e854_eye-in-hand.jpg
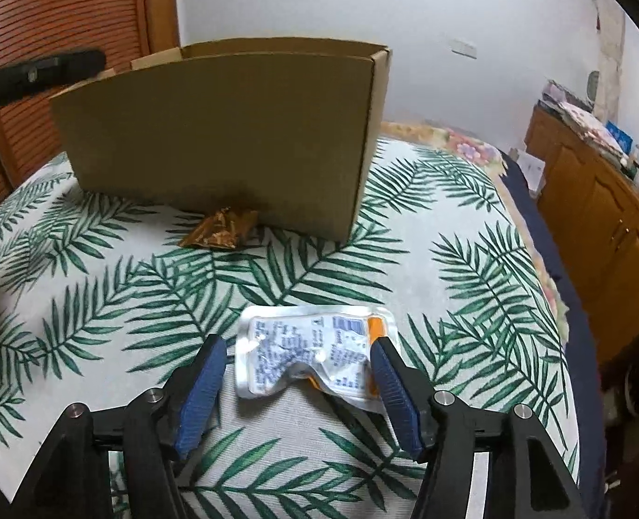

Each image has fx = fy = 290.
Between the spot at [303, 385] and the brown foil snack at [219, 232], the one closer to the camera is the spot at [303, 385].
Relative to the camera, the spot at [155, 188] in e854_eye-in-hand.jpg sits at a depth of twenty-one centimetres.
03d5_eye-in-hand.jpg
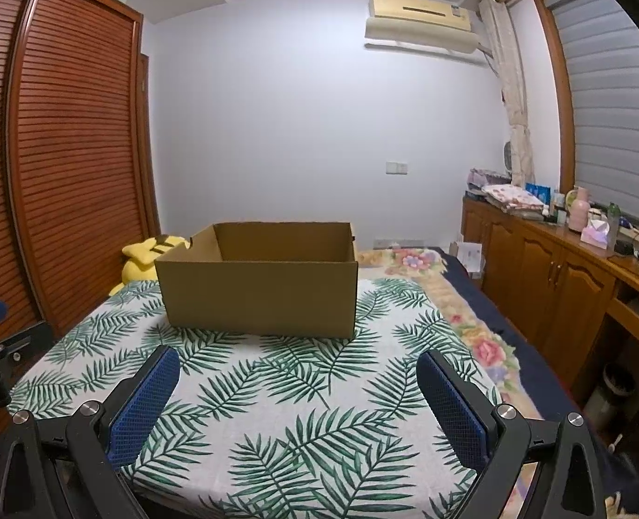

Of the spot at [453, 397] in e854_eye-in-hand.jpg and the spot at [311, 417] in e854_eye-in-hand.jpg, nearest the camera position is the spot at [453, 397] in e854_eye-in-hand.jpg.
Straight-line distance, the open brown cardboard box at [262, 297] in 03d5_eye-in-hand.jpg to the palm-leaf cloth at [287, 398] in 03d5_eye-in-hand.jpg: fifteen centimetres.
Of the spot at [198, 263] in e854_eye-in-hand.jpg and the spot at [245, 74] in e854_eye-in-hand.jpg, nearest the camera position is the spot at [245, 74] in e854_eye-in-hand.jpg.
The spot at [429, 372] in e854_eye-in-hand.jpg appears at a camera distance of fourteen centimetres.
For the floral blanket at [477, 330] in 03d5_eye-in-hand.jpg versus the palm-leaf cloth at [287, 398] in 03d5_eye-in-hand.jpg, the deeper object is the floral blanket.
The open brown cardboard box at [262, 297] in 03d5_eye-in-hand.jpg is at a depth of thirty-nine centimetres.
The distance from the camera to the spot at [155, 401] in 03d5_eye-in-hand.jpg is eight centimetres.
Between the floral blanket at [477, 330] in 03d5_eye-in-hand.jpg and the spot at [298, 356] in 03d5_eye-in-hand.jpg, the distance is seventy-one centimetres.
